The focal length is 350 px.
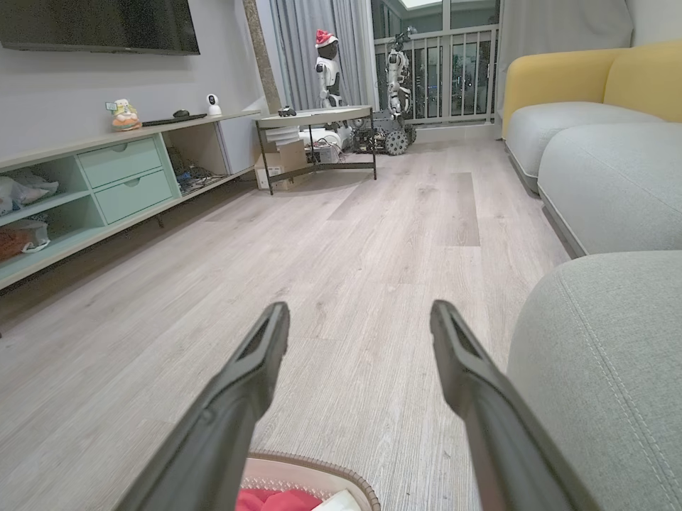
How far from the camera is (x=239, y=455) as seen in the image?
78 millimetres

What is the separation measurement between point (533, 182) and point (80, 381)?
6.482 feet

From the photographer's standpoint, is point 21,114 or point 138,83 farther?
point 138,83

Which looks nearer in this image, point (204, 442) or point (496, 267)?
point (204, 442)

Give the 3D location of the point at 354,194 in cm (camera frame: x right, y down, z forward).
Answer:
(8.6, -37.9, 223.8)

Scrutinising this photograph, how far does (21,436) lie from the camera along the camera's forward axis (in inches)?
31.30

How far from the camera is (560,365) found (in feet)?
1.222

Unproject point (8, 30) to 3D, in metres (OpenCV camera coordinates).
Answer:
(-1.423, -0.968, 1.512)

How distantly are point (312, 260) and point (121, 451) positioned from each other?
864mm

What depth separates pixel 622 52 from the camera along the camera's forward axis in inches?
89.54

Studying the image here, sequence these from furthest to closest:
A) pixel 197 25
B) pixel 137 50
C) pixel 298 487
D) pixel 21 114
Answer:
pixel 197 25 > pixel 137 50 > pixel 21 114 > pixel 298 487

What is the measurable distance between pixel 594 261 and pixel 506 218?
117.8 cm

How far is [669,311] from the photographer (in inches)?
13.26

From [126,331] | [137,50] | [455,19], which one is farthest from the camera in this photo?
[455,19]

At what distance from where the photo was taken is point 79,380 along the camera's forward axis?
0.945 meters

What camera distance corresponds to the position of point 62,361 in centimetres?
103.8

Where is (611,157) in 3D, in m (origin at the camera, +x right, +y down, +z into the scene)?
(0.773, -0.280, 0.974)

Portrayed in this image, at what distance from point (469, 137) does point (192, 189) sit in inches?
111.58

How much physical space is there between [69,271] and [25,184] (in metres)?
0.473

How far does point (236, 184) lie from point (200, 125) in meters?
0.712

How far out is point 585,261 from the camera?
1.611 feet

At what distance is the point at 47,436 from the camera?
2.579 feet
